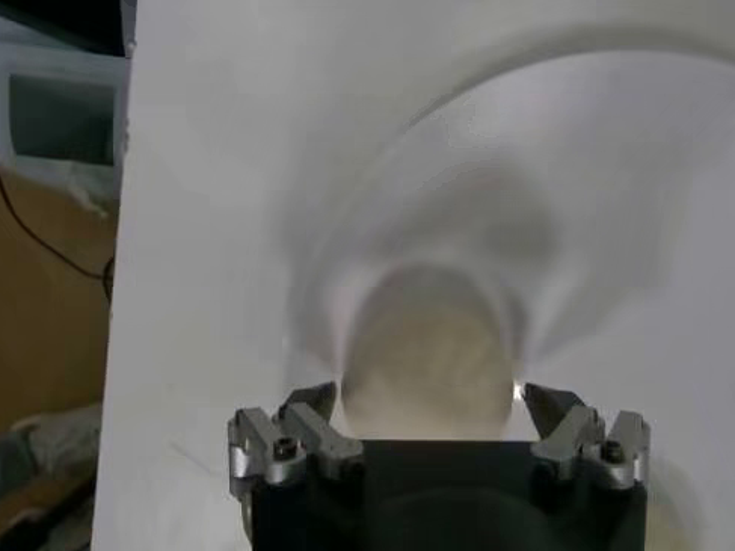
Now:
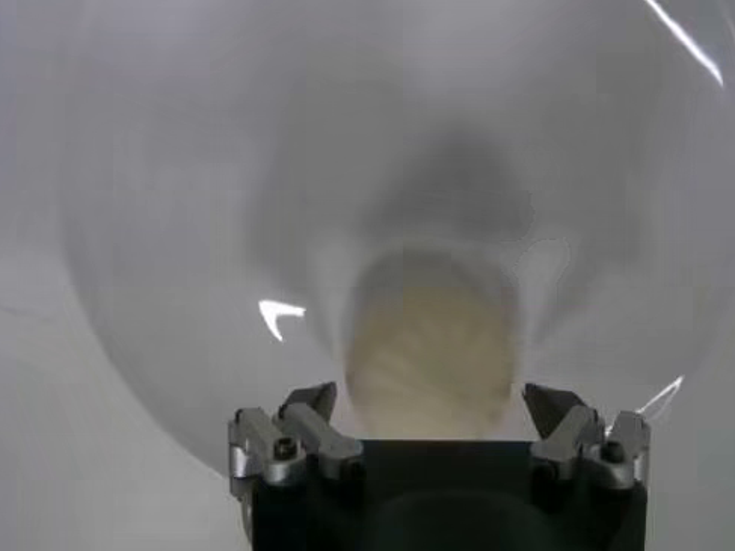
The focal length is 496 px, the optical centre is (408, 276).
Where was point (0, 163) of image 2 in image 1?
[228, 340]
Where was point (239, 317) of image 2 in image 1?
hidden
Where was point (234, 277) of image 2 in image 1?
hidden
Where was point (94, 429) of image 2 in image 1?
out of view
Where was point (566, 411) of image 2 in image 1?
on the gripper
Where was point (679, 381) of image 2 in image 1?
out of view
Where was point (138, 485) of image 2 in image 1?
out of view
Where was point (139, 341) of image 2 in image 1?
hidden
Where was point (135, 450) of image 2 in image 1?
out of view
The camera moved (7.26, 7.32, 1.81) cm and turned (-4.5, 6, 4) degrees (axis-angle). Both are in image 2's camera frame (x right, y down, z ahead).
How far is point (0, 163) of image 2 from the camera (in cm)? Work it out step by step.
Match in image 1: (228, 340)
Lens distortion: small
With the camera's turn undone = (228, 340) rotated by (4.5, -6, -4) degrees = (172, 317)
Parallax in x = 172 - 0 = 172 px
Pixels from centre = 172 - 408 = -236 px
Depth = (focal length × move right - pixels from centre × move ahead) / parallax = (496 × 7.26 - (-236) × 1.81) / 172 = (3600.96 - (-427.16)) / 172 = 4028.12 / 172 = 23.4 cm
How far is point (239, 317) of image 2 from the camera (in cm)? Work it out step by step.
Match in image 1: hidden, so can't triangulate
Estimated depth ≈ 24.4 cm
